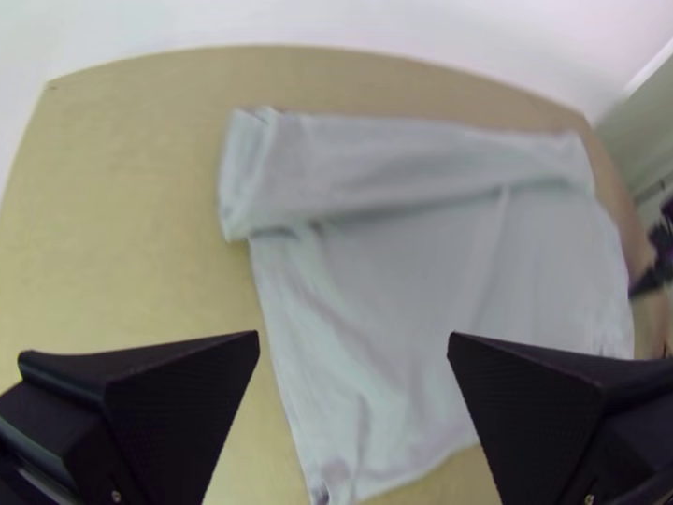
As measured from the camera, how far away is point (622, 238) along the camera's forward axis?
1.562 feet

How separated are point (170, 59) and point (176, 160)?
7.56 inches

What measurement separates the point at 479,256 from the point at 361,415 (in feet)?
0.698

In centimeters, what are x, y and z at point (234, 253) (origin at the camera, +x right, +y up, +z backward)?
(-8.8, -0.1, -26.8)

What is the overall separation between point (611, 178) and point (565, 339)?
54.7 cm

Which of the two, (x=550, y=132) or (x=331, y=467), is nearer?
(x=331, y=467)

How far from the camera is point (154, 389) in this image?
0.171 feet

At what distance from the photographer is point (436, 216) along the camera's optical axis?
1.118ft

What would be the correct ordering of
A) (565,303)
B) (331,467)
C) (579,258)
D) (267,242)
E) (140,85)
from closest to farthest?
(331,467) → (267,242) → (140,85) → (565,303) → (579,258)

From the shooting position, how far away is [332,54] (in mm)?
418

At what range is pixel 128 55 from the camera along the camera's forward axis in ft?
1.061

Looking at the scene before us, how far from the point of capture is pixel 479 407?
8.2 cm

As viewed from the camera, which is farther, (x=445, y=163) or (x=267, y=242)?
(x=445, y=163)

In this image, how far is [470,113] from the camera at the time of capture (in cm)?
44.9

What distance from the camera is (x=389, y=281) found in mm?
295

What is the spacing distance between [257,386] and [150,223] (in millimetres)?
170

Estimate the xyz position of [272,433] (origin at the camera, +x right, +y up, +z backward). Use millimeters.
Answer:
(-51, -140, -219)

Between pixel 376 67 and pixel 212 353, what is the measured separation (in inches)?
18.78

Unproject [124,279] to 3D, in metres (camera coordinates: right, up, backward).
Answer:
(-0.181, -0.022, -0.233)

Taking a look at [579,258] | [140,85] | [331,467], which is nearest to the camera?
[331,467]

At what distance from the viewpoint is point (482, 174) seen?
1.289 feet

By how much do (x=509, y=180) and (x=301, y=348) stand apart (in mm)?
364

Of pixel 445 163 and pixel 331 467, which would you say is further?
pixel 445 163
